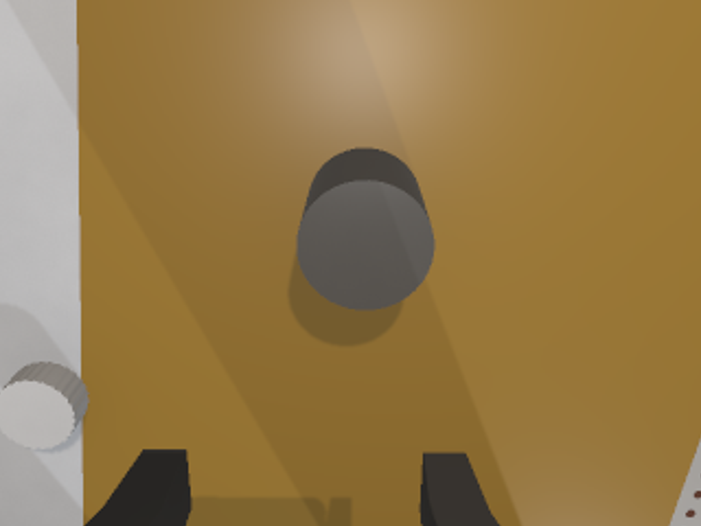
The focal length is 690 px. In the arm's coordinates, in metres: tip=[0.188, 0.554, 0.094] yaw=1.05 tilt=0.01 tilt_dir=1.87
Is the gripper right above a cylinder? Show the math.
Cylinder: at (364, 231)
Where the gripper would land: (330, 267)
Error right in the image ~ 0.011 m
Error up in the image ~ 0.013 m
Image right, in the arm's axes = (cos(yaw), sin(yaw)) = (cos(1.05), sin(1.05)) = (0.498, 0.867)
Image up, in the arm's axes = (-sin(yaw), cos(yaw)) = (-0.867, 0.498)
Move = error right * image right + error up * image up = 0.011 * (0.498, 0.867) + 0.013 * (-0.867, 0.498) = (-0.006, 0.016) m
New position = tip + move = (0.188, 0.554) + (-0.006, 0.016) = (0.182, 0.570) m
Distance to move = sqrt((-0.006)**2 + 0.016**2) = 0.017 m
Lined up (within 0.02 m)? 0.017 < 0.02, so yes
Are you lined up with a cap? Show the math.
Cap: at (40, 406)
Where the gripper would land: (330, 267)
Error right in the image ~ -0.124 m
Error up in the image ~ -0.079 m
Image right, in the arm's axes = (cos(yaw), sin(yaw)) = (cos(1.05), sin(1.05)) = (0.498, 0.867)
Image up, in the arm's axes = (-sin(yaw), cos(yaw)) = (-0.867, 0.498)
Move = error right * image right + error up * image up = -0.124 * (0.498, 0.867) + (-0.079) * (-0.867, 0.498) = (0.007, -0.147) m
New position = tip + move = (0.188, 0.554) + (0.007, -0.147) = (0.195, 0.407) m
Distance to move = sqrt(0.007**2 + (-0.147)**2) = 0.147 m
Lined up (within 0.02 m)? 0.147 >= 0.02, so no
